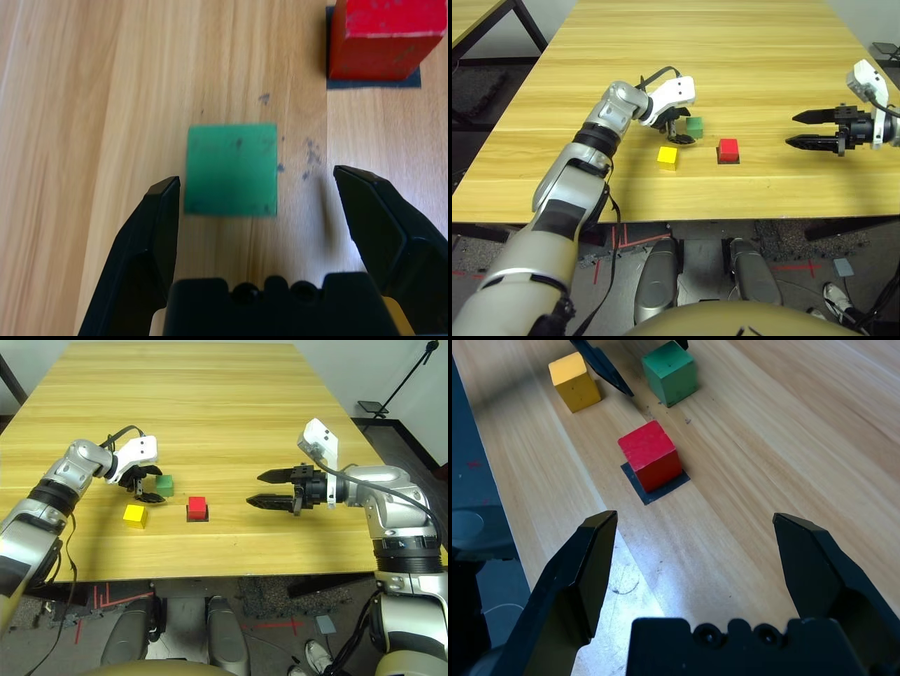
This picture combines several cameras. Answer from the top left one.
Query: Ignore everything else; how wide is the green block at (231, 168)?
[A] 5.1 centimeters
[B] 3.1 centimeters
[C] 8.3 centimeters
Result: [A]
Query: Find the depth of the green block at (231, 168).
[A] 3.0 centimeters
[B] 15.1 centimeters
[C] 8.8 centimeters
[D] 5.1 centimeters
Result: [B]
